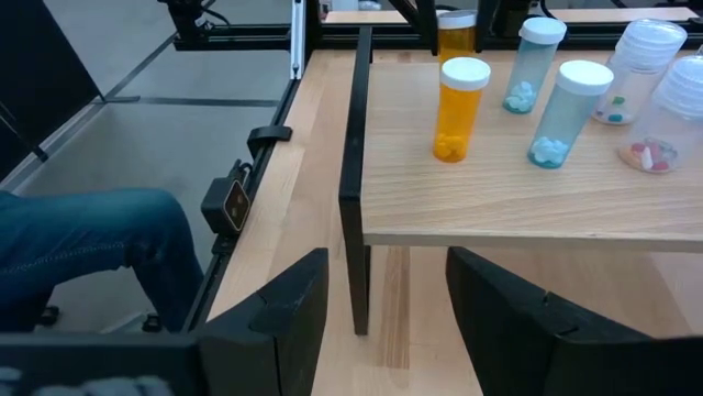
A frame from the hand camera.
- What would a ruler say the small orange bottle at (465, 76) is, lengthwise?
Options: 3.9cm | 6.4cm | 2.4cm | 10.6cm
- 6.4cm
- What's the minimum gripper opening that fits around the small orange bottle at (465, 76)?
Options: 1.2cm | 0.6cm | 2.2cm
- 2.2cm
